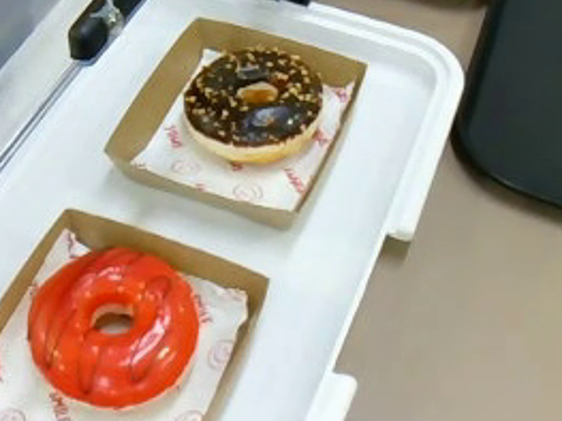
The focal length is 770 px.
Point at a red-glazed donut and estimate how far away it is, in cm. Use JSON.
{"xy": [105, 370], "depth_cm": 39.0}
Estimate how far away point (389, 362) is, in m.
0.430
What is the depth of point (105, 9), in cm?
28.9
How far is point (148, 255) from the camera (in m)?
0.437
